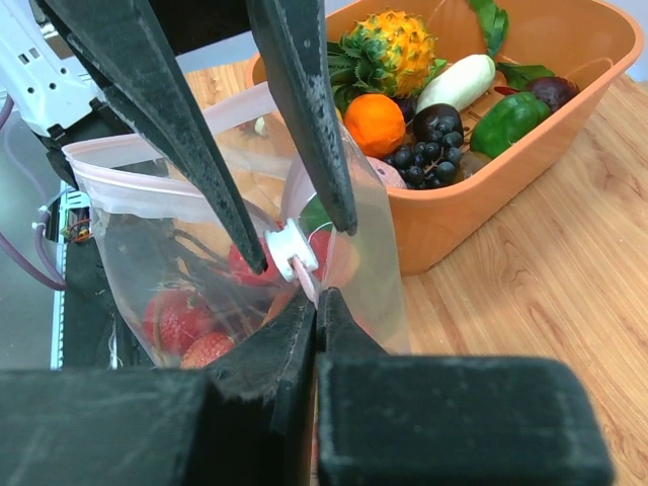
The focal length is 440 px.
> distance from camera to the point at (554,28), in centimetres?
52.2 centimetres
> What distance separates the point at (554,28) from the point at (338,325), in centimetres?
57.9 centimetres
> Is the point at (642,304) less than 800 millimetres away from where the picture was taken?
yes
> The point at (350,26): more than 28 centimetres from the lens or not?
yes
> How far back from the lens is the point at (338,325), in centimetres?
10.3 centimetres
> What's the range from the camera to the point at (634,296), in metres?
0.452 metres
